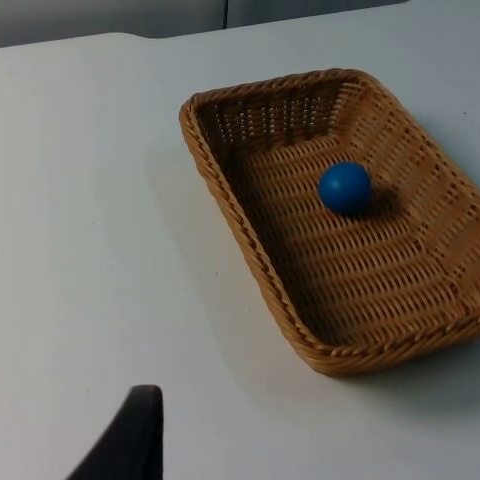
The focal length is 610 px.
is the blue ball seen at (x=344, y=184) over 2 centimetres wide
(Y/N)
Y
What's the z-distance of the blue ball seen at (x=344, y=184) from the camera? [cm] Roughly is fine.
51 centimetres
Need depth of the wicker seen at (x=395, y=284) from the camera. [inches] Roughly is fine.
19 inches
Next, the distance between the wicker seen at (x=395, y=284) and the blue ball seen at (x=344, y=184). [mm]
92 millimetres
